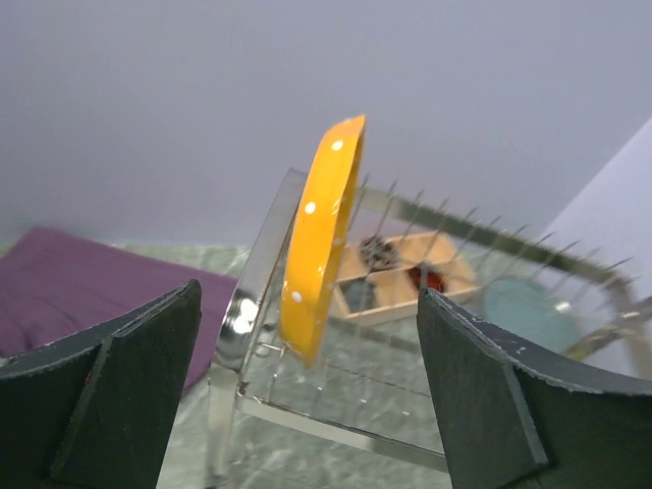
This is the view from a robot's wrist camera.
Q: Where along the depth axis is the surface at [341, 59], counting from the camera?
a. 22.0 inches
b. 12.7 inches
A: a
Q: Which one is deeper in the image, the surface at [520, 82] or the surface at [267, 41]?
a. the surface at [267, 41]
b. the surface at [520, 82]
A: b
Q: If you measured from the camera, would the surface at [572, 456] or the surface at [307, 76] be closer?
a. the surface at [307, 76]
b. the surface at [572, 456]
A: b
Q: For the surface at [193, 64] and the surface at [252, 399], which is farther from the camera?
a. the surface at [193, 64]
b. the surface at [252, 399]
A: a
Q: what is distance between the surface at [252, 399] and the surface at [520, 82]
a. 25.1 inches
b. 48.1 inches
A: a
